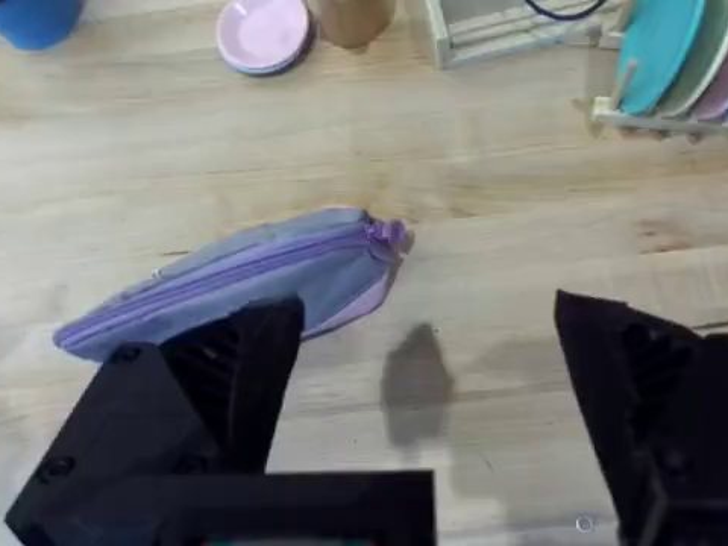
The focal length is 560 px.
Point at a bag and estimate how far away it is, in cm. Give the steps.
Position in the image: (237, 281)
Opposite edges: (53, 342), (409, 249)
Size in pixels = sqrt((409 - 53)^2 + (342 - 249)^2) = 368 px
True size ≈ 24.0 cm
Distance from the camera = focal length * true size / size in pixels = 560 * 24.0 / 368 = 36.5 cm
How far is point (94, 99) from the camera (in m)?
0.479
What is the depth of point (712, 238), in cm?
41.2
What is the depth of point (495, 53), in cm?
45.5
